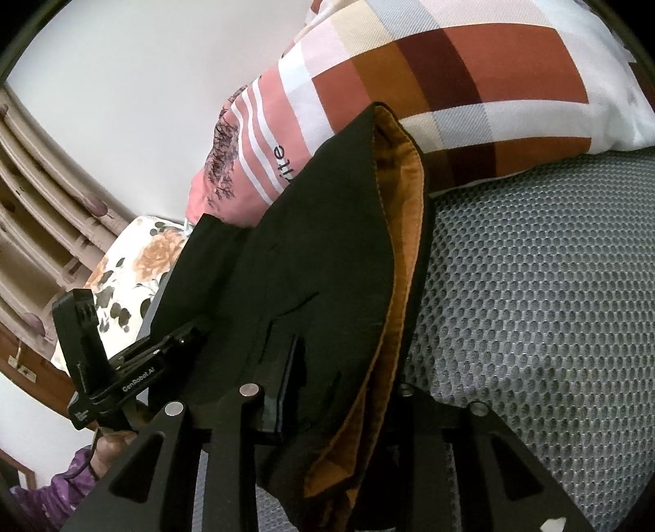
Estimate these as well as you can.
### Estimate the distance between the camera and point (x=518, y=231). Use inches. Format: JSON
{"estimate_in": 4.9}

### Depth estimate for point (x=424, y=107), please. Use inches. Format: JSON
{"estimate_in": 4.7}

### Need depth of the floral cushion at (x=139, y=262) from the camera. Use inches. Format: JSON
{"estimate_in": 23.3}

### Point (x=401, y=134) nearer to the lens than point (x=321, y=101)? Format: JSON
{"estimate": true}

### Which sits further from the lens, point (x=505, y=130) or point (x=208, y=226)? Format: JSON
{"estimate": "point (x=208, y=226)"}

### how far point (x=505, y=130) from the floral cushion at (x=139, y=262)
Use inches. Format: JSON
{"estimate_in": 32.3}

